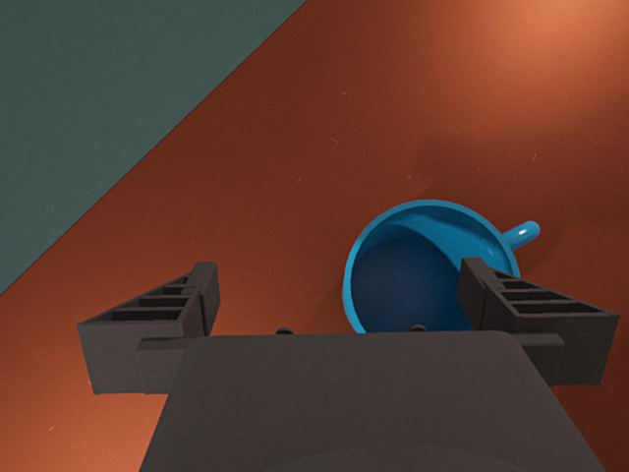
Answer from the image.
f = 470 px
As the crow flies, point column 106, row 422 to the mug at column 422, row 265 is 0.258m.
Point column 609, row 365 sits 0.331m from the camera.
Comparing how far point column 517, row 20 and point column 114, row 91 are from the camera, the nearer is point column 517, row 20.
From where the picture was taken, point column 106, row 422 is about 0.343m away.
The range from the camera to the mug at column 422, row 265 is 0.345m.
Straight-line distance, point column 268, row 263 to point column 609, row 365: 0.254m.
Relative to the camera, point column 537, row 242 sits at a depth of 0.348m.
Along the camera's viewing axis, point column 394, row 318 is 0.340m out.
